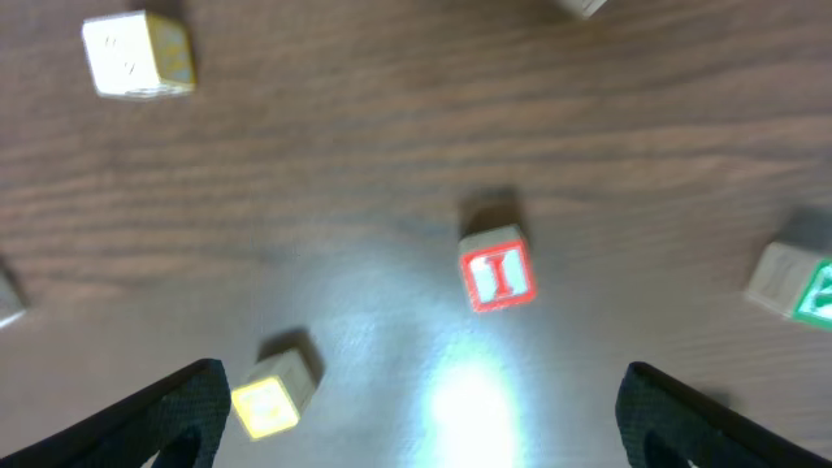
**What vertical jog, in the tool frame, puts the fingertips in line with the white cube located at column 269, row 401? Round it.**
Down: 10 cm

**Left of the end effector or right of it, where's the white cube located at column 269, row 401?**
Left

